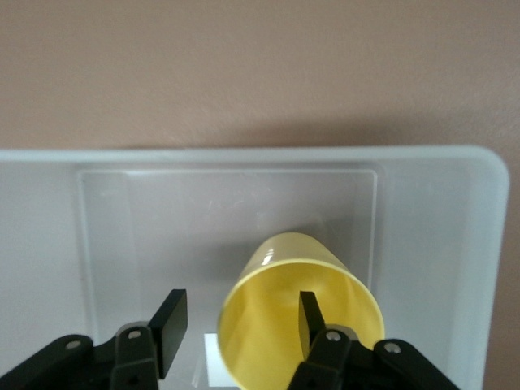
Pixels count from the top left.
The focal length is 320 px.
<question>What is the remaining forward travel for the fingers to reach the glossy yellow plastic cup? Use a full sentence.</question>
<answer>In the gripper's forward direction, the gap from the tips to the glossy yellow plastic cup measures 2.1 cm.</answer>
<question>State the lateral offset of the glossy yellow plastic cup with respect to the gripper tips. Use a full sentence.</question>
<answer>Compared with the fingertips, the glossy yellow plastic cup sits off to the side by 0.8 cm right.</answer>
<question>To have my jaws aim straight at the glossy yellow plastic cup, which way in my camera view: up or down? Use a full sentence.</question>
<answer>From the wrist cam's viewpoint, getting the tool on the glossy yellow plastic cup means going down.</answer>
